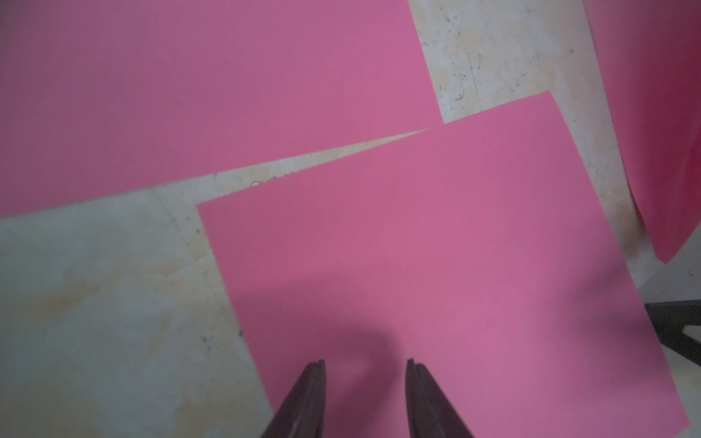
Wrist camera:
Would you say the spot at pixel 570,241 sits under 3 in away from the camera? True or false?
false
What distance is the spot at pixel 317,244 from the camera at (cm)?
Around 9.7 cm.
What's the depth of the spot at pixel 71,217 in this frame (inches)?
Close to 3.1 in.
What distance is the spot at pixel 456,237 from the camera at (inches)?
4.4 in.
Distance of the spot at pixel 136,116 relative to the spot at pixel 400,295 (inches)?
4.5 in or so.
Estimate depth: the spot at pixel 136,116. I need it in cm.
About 8.5 cm from the camera.
